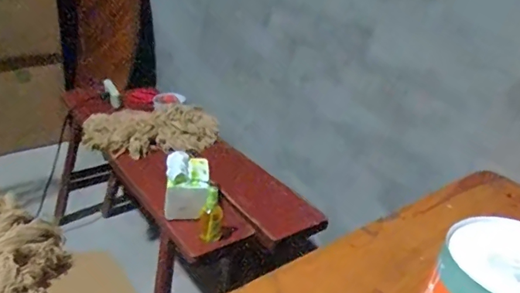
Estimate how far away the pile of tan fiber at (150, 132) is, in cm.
135.8
